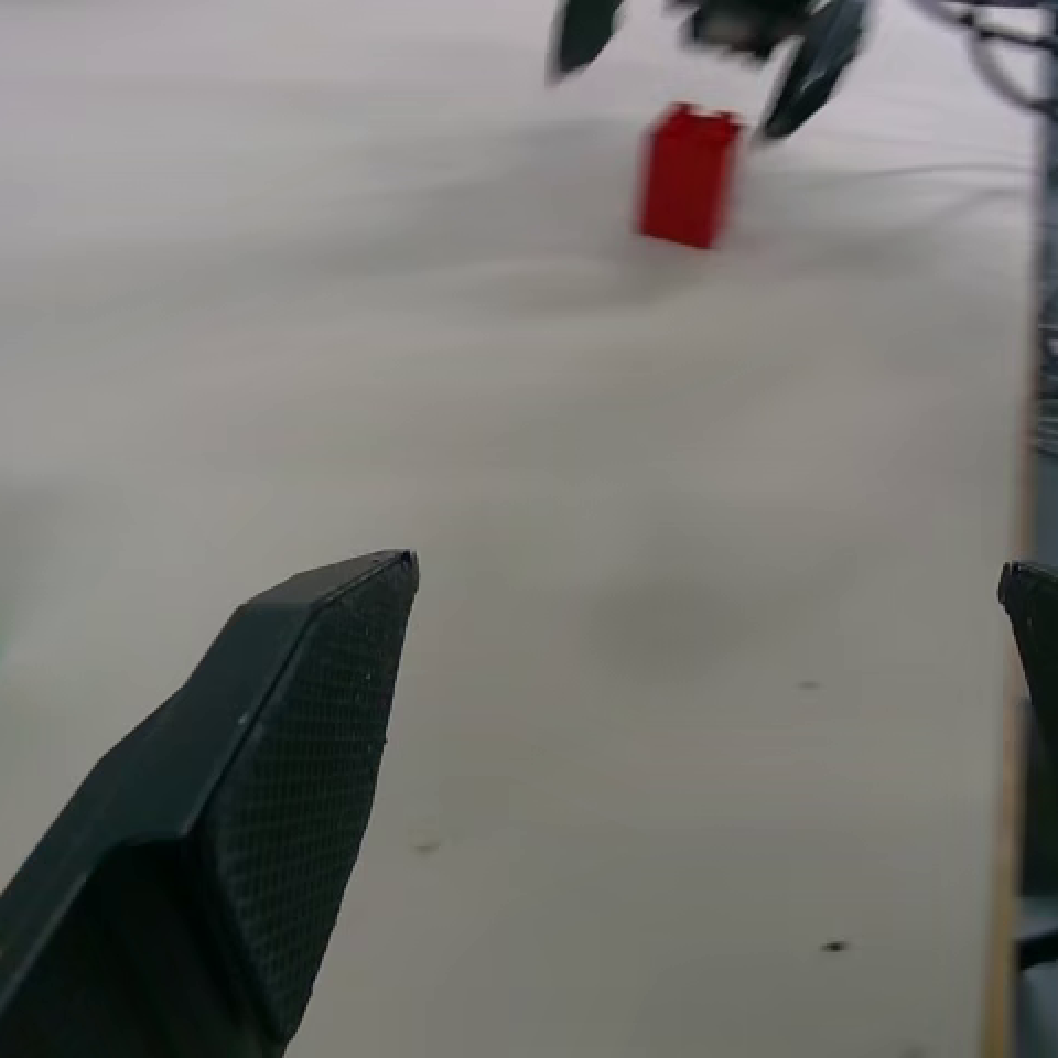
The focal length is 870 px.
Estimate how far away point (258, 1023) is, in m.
0.065
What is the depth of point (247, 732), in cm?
6.2
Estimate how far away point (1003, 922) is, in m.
0.170
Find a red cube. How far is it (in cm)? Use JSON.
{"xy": [691, 153], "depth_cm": 29.9}
